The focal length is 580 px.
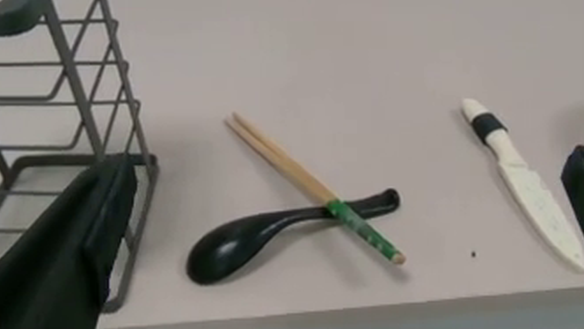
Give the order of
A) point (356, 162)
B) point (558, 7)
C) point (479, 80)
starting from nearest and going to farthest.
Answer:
point (356, 162) < point (479, 80) < point (558, 7)

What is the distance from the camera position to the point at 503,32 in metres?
0.673

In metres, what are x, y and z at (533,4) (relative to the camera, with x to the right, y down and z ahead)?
(0.308, -0.204, 0.736)

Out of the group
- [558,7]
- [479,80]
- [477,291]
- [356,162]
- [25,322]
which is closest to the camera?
[25,322]

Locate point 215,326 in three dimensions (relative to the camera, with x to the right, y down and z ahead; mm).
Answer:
(-49, 102, 359)

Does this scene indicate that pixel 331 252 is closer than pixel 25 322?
No

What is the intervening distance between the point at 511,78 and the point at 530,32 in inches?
4.72

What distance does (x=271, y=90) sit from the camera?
0.576 m

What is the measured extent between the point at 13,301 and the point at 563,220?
40.5 cm

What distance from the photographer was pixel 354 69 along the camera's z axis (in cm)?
61.0

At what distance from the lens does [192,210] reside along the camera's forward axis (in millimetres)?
438

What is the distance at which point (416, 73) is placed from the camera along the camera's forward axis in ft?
1.971

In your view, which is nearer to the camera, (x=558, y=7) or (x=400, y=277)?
(x=400, y=277)

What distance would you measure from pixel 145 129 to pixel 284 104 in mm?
130

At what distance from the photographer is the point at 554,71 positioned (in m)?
0.600

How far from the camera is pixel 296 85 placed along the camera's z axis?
0.585m

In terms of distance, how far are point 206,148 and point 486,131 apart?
0.796 feet

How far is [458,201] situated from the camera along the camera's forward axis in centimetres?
44.2

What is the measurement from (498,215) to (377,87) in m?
0.203

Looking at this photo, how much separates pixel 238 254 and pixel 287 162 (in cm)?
10.7

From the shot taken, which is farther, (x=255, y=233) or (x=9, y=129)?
(x=9, y=129)

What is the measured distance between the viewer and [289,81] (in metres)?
0.588

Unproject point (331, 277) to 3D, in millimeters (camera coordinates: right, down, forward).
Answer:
(26, 76, 384)
